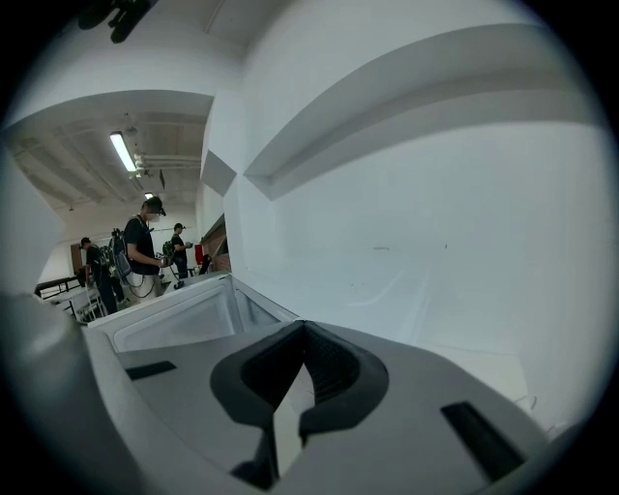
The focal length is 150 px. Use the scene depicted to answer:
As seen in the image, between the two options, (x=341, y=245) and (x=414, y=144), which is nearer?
(x=414, y=144)

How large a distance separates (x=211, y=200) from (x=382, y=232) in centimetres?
203.9

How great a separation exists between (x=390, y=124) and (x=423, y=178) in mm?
187

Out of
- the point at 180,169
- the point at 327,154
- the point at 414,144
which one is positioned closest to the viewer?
the point at 414,144

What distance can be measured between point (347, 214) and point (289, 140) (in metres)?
0.361

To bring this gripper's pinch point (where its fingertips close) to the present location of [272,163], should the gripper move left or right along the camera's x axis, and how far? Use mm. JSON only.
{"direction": "left", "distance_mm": 167}

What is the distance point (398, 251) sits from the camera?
14.41 inches

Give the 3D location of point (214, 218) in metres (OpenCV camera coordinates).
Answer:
(-1.146, -0.381, 1.593)

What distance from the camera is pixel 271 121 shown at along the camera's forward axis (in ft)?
1.454

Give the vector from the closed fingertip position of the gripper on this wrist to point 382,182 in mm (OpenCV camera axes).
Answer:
(218, -242, 260)

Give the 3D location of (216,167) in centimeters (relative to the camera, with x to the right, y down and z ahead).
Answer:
(-51.9, -46.1, 68.5)

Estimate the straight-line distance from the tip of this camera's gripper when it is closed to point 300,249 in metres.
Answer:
0.574

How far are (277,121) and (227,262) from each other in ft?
6.314

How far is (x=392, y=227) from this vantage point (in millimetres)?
371

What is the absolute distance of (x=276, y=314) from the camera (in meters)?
0.202

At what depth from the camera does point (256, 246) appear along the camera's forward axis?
2.470 ft

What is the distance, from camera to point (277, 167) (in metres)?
0.693

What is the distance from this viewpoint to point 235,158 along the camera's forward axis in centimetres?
66.7

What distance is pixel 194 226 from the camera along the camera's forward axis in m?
4.180

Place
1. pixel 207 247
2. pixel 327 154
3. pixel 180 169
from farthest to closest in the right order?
pixel 207 247
pixel 180 169
pixel 327 154

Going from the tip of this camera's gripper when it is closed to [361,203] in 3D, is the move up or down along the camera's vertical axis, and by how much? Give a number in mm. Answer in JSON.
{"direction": "up", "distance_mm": 195}

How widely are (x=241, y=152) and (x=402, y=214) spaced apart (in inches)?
32.41

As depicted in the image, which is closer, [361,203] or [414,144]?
[414,144]

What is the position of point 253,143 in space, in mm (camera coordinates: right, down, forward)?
(-247, -484, 562)

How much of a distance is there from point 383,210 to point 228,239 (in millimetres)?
949

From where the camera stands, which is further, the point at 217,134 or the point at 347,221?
the point at 217,134

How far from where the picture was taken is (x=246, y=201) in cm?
71.6
